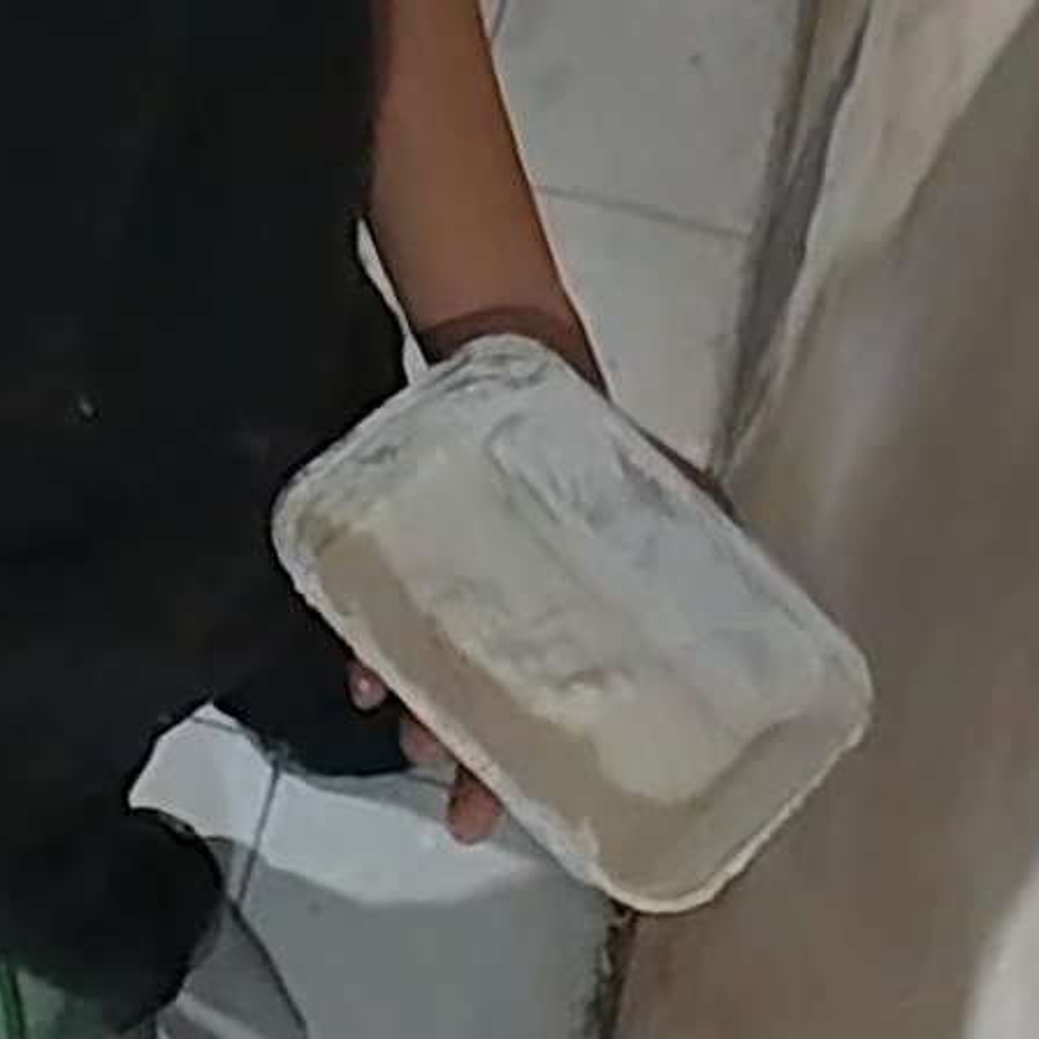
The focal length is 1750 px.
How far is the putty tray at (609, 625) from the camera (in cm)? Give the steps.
Edges: (364, 418), (779, 829)
Actual size ≈ 18.3 cm
Size in the image = √((779 - 364)² + (829 - 418)²) = 584 px
Distance = focal length · actual size / size in the image = 1750 · 18.3 / 584 = 54.8 cm
